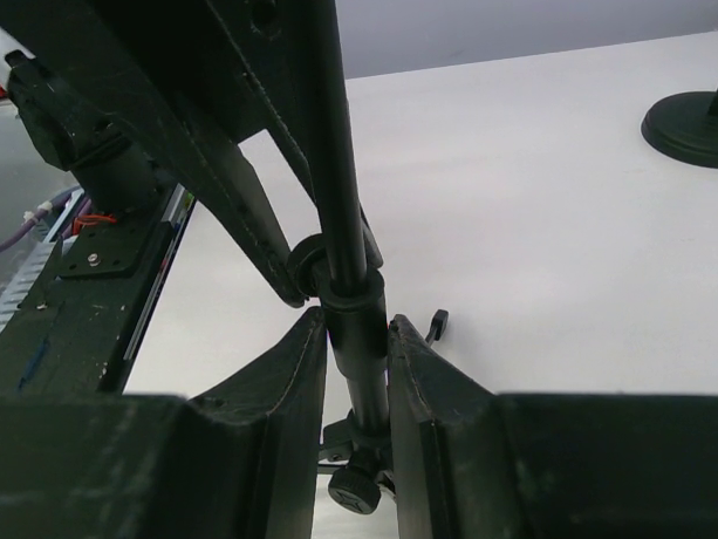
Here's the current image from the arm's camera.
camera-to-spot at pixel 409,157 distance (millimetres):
450
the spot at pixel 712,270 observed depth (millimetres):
309
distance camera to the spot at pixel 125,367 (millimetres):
331
